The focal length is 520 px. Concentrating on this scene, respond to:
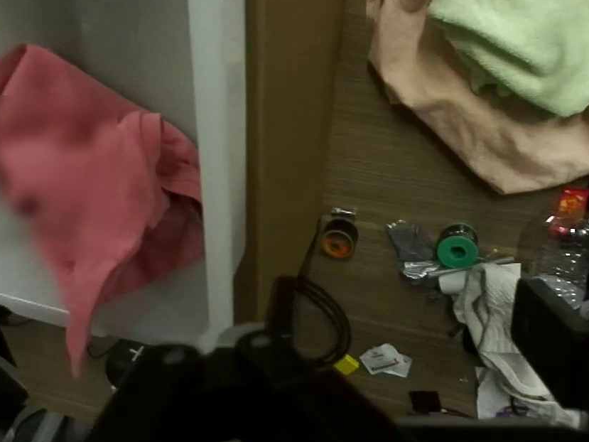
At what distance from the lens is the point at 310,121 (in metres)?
0.51

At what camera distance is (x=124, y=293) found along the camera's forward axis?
38.1 cm

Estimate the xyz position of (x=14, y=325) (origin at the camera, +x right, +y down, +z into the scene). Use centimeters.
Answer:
(-58.7, 22.1, 111.1)

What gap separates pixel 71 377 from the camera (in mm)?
1168

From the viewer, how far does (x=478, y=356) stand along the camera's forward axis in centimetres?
75.2

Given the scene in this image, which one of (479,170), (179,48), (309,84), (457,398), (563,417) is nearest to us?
(179,48)

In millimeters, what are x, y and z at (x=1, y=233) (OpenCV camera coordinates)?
(-239, 10, 435)

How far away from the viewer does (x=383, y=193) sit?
26.06 inches

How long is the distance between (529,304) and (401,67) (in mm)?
425

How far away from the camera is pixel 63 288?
382 millimetres

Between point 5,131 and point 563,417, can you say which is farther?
point 563,417

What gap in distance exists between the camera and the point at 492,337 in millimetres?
661

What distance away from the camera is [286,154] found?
43.9 cm

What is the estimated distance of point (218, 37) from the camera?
0.759 ft

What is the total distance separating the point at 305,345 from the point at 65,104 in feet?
1.96

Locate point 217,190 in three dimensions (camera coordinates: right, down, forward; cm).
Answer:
(-4.0, -1.6, 27.7)

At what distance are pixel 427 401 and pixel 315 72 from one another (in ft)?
1.96

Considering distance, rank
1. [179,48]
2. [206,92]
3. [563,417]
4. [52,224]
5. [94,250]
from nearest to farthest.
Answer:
[206,92]
[94,250]
[179,48]
[52,224]
[563,417]

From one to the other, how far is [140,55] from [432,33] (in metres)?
0.29

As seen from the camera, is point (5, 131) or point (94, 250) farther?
point (5, 131)

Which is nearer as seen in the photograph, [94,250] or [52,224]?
[94,250]

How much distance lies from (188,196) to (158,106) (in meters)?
0.07

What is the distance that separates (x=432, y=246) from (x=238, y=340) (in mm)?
587
